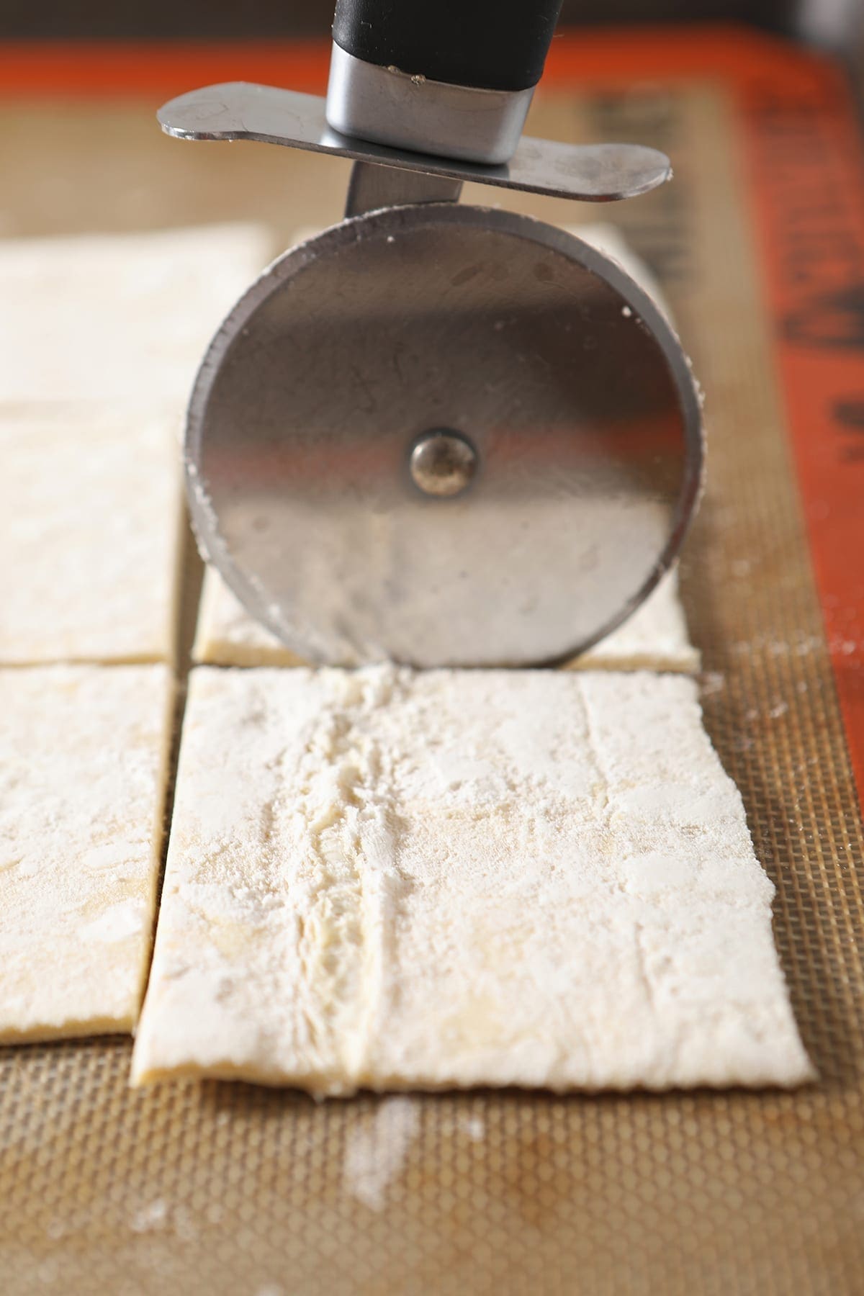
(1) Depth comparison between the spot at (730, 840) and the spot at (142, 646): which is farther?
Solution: The spot at (142, 646).
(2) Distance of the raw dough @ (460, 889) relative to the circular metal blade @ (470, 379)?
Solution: Around 0.069 meters.
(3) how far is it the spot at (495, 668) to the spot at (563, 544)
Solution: Around 0.022 meters.
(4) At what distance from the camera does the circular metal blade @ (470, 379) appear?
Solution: Around 0.245 meters.
